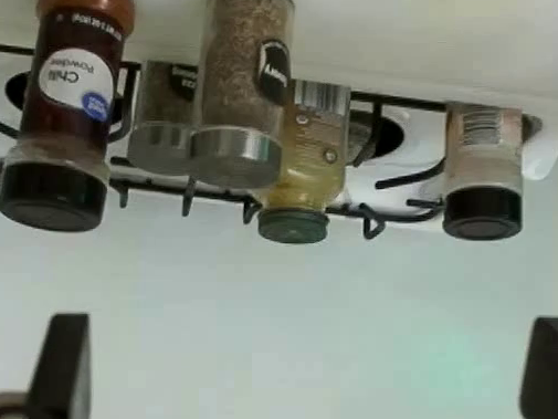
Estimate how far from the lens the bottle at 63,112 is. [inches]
I'd say 14.1 in.
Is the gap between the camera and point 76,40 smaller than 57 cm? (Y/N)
Y.
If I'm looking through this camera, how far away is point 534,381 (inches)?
It's about 6.5 in away.
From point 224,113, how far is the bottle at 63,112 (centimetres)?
Around 7.2 cm.
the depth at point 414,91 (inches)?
The depth is 18.7 in.
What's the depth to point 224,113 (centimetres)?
Close to 36.2 cm.
